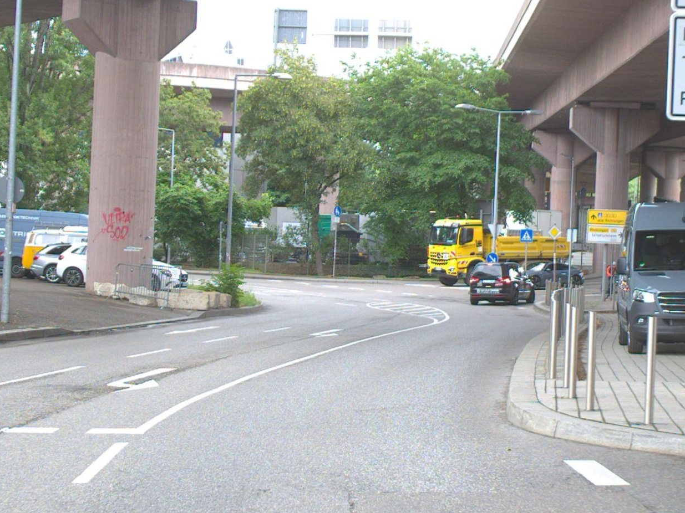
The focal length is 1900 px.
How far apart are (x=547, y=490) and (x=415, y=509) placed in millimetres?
1605

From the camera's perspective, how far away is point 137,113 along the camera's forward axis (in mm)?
57272

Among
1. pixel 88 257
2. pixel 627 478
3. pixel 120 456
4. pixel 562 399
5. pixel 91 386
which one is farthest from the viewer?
pixel 88 257

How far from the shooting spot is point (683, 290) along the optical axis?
30.8 m

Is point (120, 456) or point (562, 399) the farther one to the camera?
point (562, 399)

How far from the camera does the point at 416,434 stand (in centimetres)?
1716

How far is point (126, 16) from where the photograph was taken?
5712 centimetres

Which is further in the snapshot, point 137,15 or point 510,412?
point 137,15

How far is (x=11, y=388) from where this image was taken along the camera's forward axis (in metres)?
23.0

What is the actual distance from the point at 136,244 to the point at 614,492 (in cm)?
4509

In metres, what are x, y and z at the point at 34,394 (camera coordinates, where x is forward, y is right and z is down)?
(21.82, -3.54, 1.58)

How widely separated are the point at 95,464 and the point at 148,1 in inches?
1734

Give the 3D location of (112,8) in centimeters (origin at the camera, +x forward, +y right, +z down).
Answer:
(5687, -688, -738)

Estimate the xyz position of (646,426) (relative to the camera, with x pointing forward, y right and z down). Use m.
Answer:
(16.37, 2.62, 1.45)

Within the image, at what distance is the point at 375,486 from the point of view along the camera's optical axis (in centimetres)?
1308

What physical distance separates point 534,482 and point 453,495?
1020mm

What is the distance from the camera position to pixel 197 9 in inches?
2290

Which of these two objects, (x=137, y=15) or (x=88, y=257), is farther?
(x=88, y=257)

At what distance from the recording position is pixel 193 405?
20439mm

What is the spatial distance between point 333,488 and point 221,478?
116cm

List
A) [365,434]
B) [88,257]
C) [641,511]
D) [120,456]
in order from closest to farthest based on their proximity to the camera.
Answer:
[641,511]
[120,456]
[365,434]
[88,257]

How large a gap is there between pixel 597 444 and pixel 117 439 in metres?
4.20

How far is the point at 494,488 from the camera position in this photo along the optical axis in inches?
517
